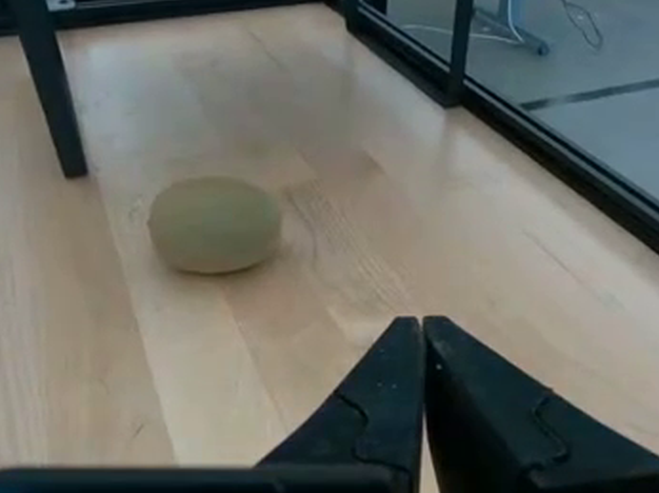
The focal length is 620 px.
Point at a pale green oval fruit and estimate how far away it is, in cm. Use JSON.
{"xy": [216, 216], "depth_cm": 32.7}
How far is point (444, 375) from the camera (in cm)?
8.3
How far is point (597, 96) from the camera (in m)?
2.657
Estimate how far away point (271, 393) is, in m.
0.282
